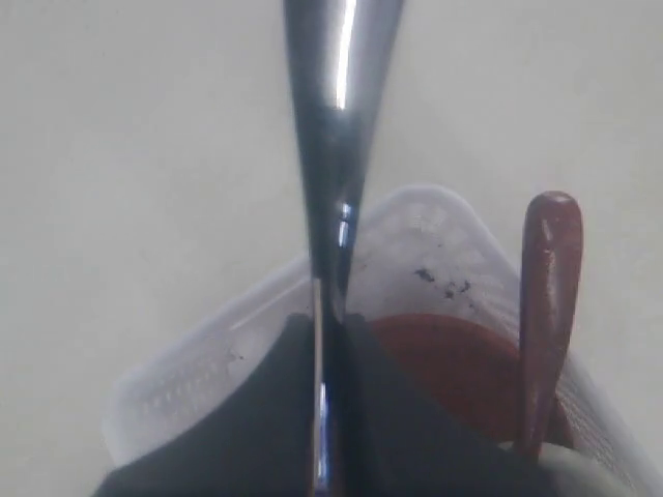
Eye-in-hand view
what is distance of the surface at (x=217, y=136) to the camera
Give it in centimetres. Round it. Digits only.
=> 27
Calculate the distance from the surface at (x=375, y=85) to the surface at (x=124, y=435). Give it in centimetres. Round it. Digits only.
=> 19
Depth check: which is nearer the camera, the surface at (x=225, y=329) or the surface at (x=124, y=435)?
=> surface at (x=124, y=435)
